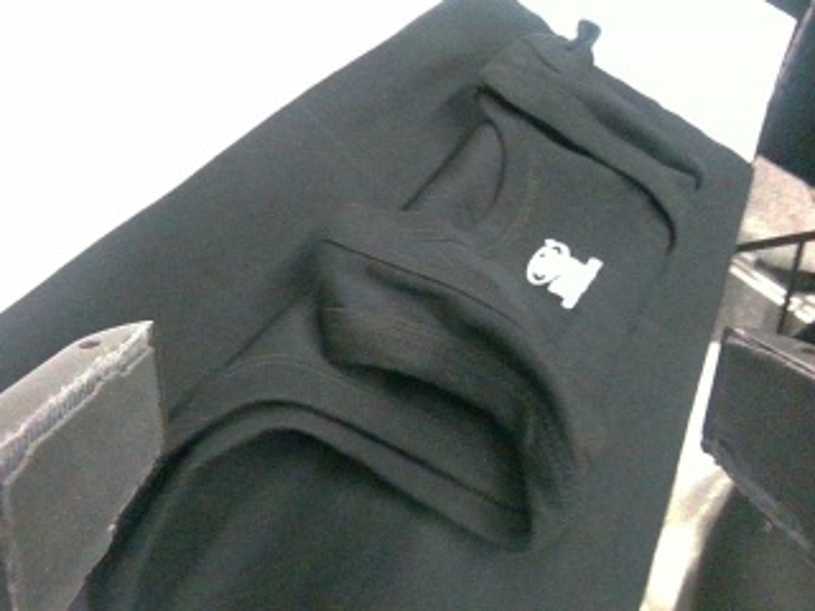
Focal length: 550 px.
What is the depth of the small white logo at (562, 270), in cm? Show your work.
Actual size ≈ 2.5 cm
Edge pixels: (534, 251), (587, 287)
Size in pixels = √((587 − 534)² + (287 − 251)²) = 64 px
Distance from the camera = focal length × actual size ÷ size in pixels = 550 × 2.5 ÷ 64 = 21.5 cm
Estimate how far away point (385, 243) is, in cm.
17.4
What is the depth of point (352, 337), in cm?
16.5
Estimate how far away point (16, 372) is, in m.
0.163
